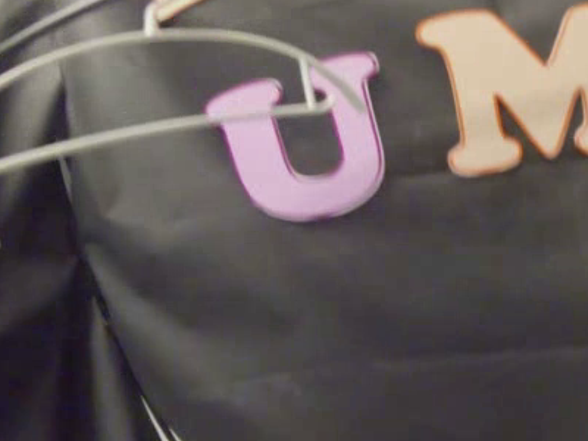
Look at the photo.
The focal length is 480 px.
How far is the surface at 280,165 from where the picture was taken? 30.7in
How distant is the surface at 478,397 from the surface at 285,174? 22.1in
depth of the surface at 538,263 26.5in
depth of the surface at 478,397 28.9in
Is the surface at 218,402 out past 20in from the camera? yep
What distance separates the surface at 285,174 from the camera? 30.6in
